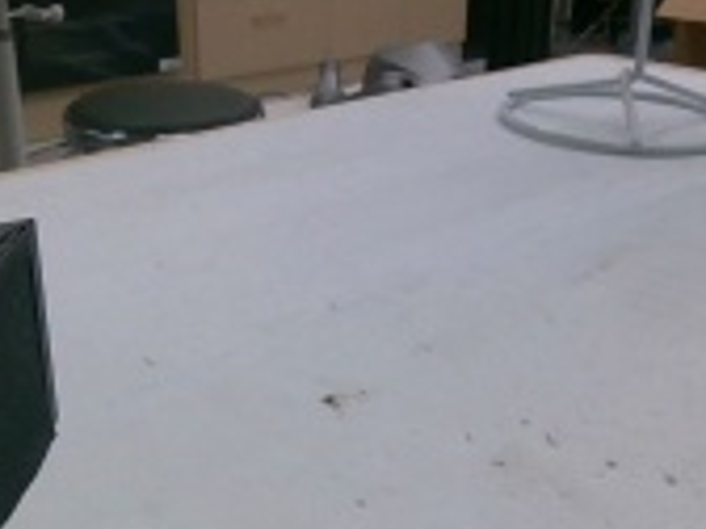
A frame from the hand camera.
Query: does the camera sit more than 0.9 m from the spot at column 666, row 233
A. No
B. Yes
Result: A. No
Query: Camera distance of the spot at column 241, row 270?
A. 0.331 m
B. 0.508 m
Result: A. 0.331 m
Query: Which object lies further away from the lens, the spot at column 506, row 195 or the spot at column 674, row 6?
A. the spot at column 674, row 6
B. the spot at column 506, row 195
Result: A. the spot at column 674, row 6
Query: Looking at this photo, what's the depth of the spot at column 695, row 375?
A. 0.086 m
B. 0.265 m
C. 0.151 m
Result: B. 0.265 m
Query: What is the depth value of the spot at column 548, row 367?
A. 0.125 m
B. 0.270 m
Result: B. 0.270 m
